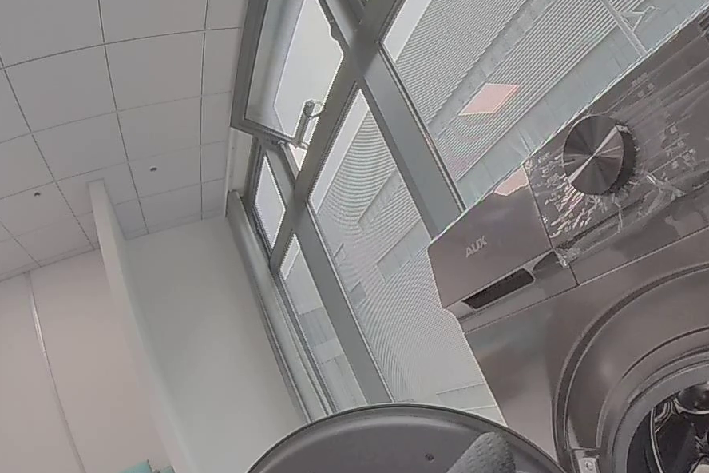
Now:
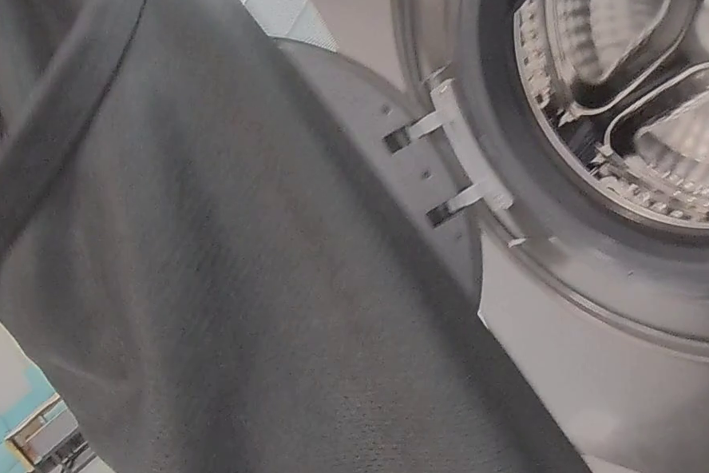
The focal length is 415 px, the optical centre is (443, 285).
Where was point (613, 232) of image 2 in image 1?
out of view
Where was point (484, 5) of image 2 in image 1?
[636, 428]
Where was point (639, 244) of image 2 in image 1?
out of view
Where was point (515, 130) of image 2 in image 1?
out of view
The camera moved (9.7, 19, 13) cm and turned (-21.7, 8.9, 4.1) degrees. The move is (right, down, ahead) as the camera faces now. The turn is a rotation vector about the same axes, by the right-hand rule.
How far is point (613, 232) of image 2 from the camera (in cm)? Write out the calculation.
Same point in image 1: out of view, so can't triangulate
Estimated depth ≈ 34.7 cm
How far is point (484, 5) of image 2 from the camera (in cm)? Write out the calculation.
Same point in image 1: (636, 428)
Lens distortion: too large to triangulate
Estimated depth ≈ 27.8 cm
